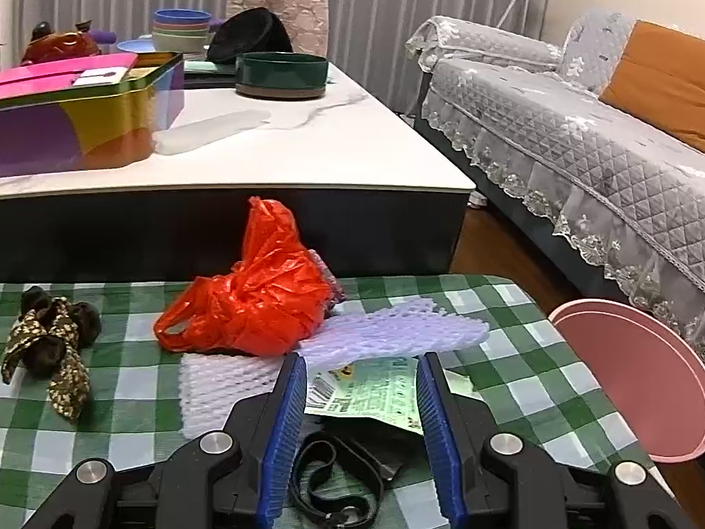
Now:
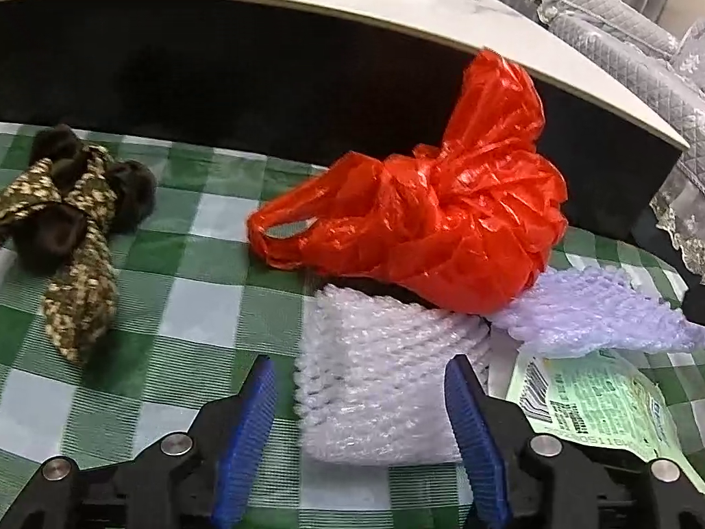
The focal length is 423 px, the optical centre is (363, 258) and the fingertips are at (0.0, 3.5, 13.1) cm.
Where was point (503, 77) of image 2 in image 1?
[261, 215]
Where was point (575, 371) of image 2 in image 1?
[364, 378]
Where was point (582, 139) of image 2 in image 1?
[391, 207]
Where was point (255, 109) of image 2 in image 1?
[150, 250]
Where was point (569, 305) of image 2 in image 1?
[340, 337]
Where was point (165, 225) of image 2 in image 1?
[109, 339]
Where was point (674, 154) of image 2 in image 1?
[459, 199]
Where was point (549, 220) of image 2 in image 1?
[302, 292]
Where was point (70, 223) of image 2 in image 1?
[55, 345]
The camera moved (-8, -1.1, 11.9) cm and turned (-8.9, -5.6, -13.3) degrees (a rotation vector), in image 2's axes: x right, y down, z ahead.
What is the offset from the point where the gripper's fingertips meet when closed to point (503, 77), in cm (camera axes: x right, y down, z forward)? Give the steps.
Match in image 1: (261, 215)
Lens distortion: too large to triangulate
Depth by eye ≈ 14.5 cm
Right of the camera ≈ 5.4 cm
Down from the camera ≈ -7.0 cm
From the fingertips = (right, down, depth) - fingertips = (5.4, -7.0, 14.5) - (0.0, 3.5, 13.1) = (5.4, -10.5, 1.4) cm
Would the fingertips close on that exact spot? no
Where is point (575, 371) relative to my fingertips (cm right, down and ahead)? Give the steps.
Match in image 1: (364, 378)
Lens distortion: too large to triangulate
Depth by eye ≈ 16.5 cm
Right of the camera ≈ 9.4 cm
Down from the camera ≈ 5.0 cm
From the fingertips = (right, down, depth) - fingertips = (9.4, 5.0, 16.5) - (0.0, 3.5, 13.1) = (9.4, 1.5, 3.4) cm
Would the fingertips close on that exact spot? no
